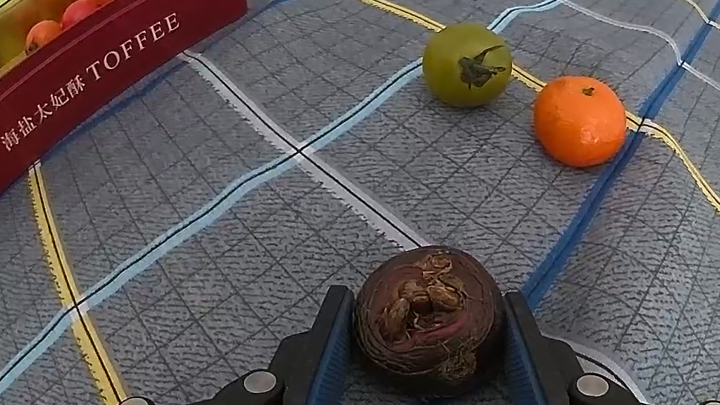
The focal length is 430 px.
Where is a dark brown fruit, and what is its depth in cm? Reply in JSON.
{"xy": [428, 310], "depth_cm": 10.7}
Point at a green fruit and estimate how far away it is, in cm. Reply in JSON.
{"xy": [467, 61], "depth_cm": 16.7}
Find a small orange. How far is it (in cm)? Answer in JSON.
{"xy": [577, 113], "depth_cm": 15.1}
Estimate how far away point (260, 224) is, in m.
0.146
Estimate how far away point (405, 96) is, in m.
0.193
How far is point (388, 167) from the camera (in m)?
0.166
